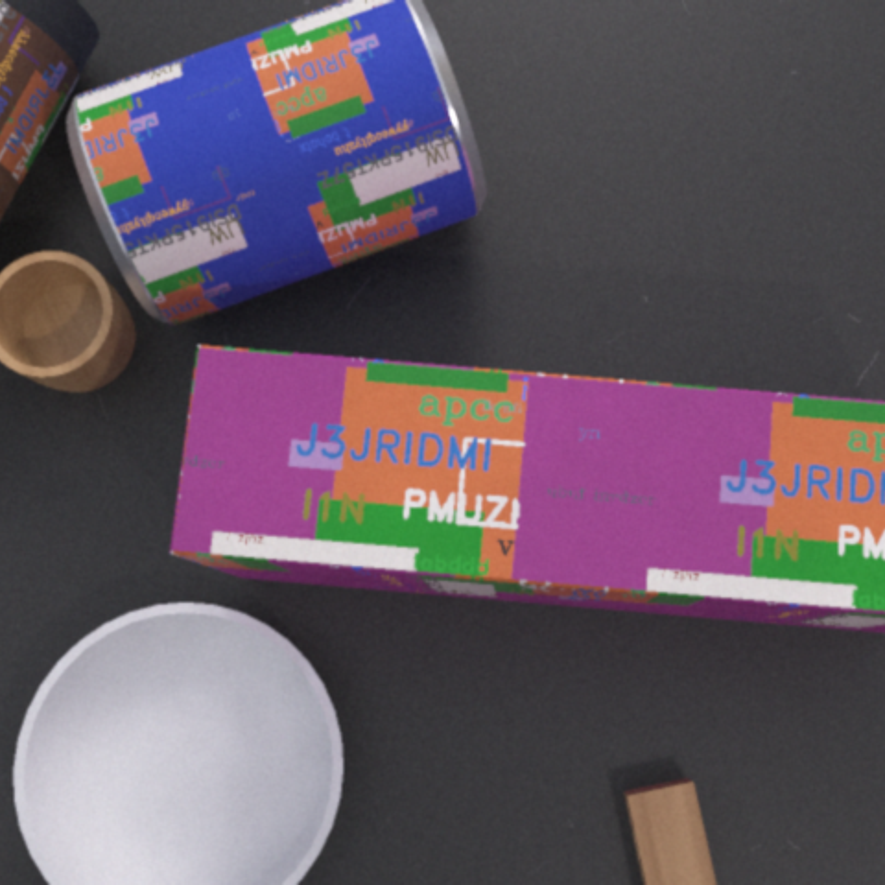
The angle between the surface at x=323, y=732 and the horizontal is 53 degrees.
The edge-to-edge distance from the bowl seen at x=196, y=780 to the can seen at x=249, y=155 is 9 cm.
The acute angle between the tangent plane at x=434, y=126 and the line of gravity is 56 degrees.
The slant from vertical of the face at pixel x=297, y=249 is 19 degrees.
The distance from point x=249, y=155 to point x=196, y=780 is 19 cm.
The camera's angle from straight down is 11 degrees.
